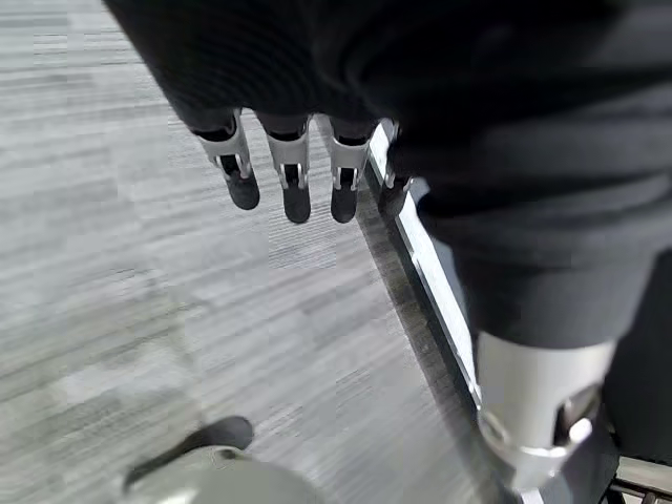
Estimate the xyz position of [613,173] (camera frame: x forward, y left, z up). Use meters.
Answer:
(0.049, -0.040, 0.015)

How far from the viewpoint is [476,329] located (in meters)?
0.077

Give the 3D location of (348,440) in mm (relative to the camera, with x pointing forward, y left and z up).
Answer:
(571, -8, -294)

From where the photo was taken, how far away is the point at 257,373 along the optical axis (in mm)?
541

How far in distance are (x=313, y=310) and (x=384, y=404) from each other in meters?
0.220

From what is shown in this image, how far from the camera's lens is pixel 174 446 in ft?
1.577

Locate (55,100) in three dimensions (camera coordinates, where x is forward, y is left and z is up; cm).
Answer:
(51.5, 45.4, 26.9)

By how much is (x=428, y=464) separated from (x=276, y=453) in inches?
11.37

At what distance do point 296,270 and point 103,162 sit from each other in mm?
351

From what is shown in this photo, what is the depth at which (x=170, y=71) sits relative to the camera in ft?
0.250

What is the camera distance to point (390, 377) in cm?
62.4

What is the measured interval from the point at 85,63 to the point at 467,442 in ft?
3.171

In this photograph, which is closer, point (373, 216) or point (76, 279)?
point (76, 279)

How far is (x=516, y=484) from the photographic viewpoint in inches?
3.59

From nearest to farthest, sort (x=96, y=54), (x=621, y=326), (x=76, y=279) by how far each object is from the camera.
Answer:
(x=621, y=326)
(x=76, y=279)
(x=96, y=54)

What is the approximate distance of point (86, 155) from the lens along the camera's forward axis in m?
0.519

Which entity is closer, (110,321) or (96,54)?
(110,321)

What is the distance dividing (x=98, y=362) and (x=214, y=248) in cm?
23.1

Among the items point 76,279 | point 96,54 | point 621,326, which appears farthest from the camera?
point 96,54

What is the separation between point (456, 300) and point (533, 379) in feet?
2.009

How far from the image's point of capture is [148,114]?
1.854 feet

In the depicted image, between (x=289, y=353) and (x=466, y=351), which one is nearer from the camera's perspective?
(x=289, y=353)

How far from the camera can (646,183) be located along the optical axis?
1.99 inches
